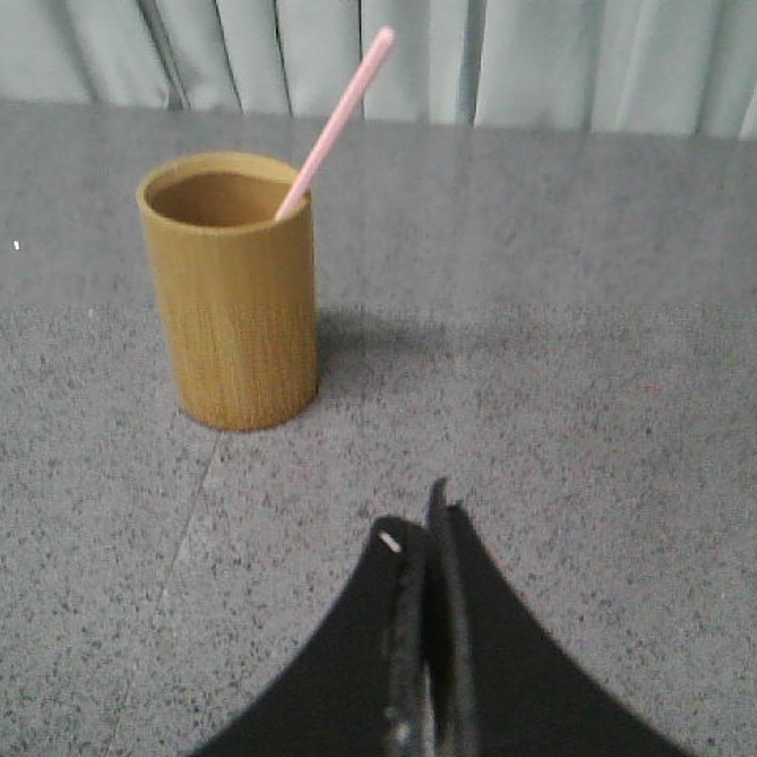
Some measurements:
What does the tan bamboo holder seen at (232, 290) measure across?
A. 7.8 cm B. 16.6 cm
A.
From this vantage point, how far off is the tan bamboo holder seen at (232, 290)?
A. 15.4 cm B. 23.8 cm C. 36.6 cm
C.
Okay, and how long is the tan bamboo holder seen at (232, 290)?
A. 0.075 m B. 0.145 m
B.
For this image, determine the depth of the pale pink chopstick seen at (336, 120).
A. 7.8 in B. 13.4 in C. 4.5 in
B.
